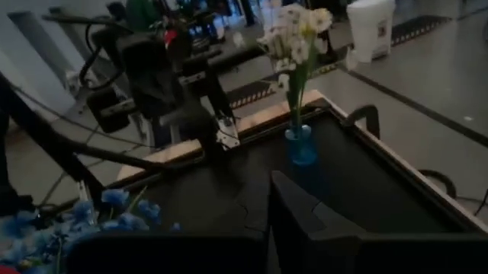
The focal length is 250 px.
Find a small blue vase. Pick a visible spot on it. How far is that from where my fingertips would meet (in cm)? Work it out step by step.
Where the fingertips would meet: pixel (270, 180), depth ~ 10.9 cm
Small blue vase: pixel (302, 151), depth ~ 58.7 cm
Ahead = object depth - fingertip depth = 58.7 - 10.9 = 47.8 cm
Right of the fingertips ~ 12.2 cm
Down from the fingertips ~ 1.4 cm
Total distance = sqrt(ahead**2 + right**2 + down**2) = sqrt(47.8**2 + 12.2**2 + 1.4**2) = 49.4 cm
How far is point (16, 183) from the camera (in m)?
3.167
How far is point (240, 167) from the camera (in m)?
0.679
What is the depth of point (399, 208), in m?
0.438
